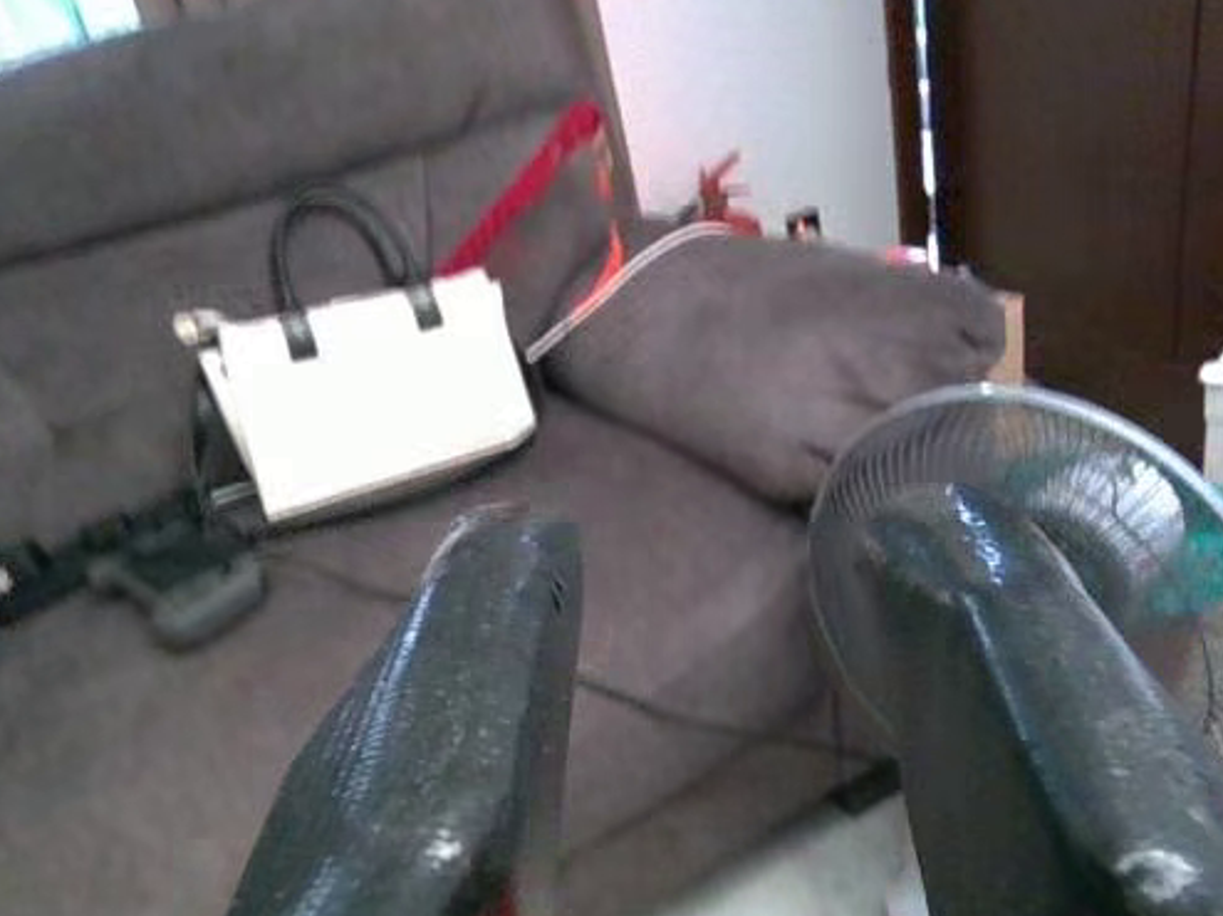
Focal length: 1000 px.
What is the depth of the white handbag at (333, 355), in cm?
95.0
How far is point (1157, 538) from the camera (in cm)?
63.0
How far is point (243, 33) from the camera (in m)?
1.039
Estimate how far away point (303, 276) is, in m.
1.036
